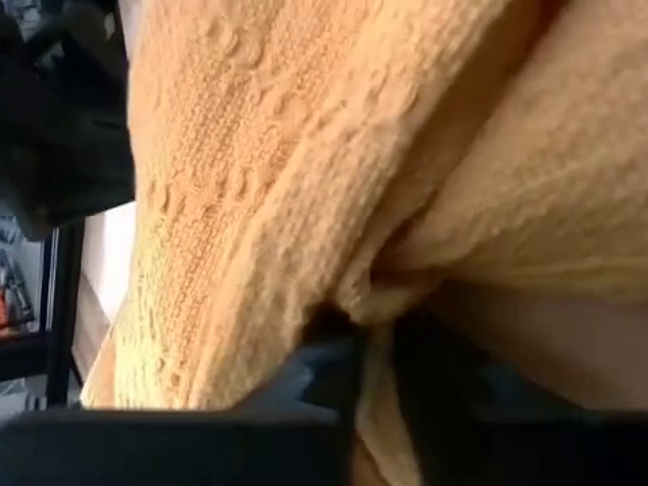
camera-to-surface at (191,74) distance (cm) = 12.3
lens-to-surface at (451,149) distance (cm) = 8.8
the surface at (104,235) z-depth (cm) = 35.7
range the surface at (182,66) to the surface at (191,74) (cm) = 0.3
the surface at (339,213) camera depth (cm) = 8.7
